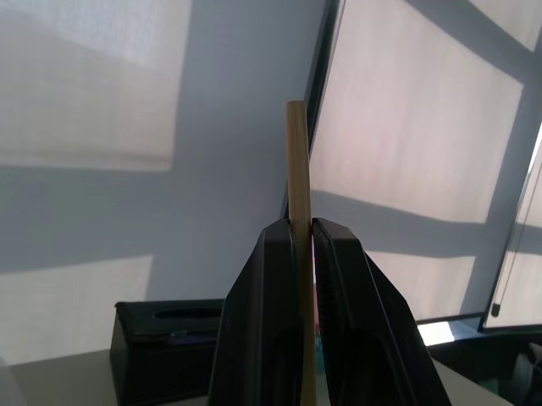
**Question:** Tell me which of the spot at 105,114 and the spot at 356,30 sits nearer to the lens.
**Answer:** the spot at 105,114

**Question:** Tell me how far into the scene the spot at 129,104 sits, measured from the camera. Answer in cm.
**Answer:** 65.0cm

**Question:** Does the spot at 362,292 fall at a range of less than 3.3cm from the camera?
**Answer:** no

